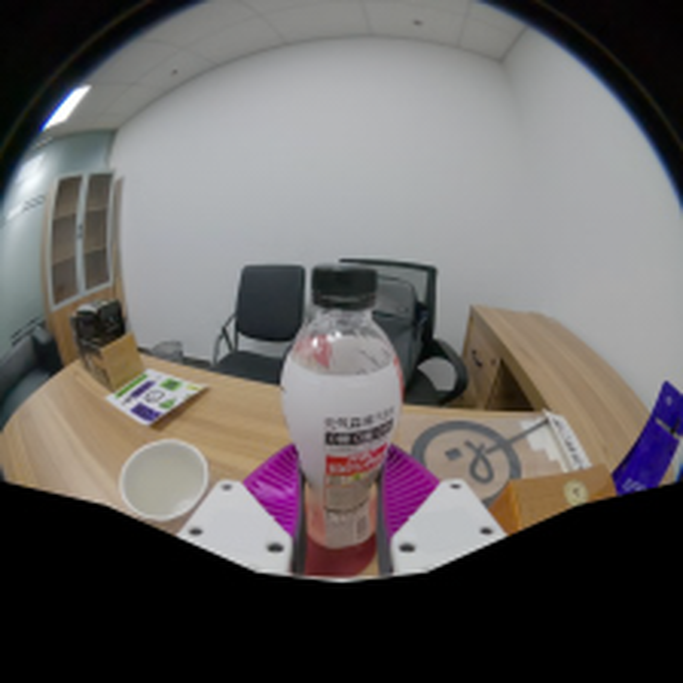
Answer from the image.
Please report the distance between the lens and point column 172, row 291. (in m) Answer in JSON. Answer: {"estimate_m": 1.707}
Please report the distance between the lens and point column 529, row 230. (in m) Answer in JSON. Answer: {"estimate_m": 1.131}
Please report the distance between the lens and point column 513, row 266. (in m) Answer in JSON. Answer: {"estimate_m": 1.235}
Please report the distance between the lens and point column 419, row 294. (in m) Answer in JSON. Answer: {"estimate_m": 1.048}
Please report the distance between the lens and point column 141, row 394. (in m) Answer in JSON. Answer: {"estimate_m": 0.382}
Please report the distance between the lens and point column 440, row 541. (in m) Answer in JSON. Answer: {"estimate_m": 0.062}
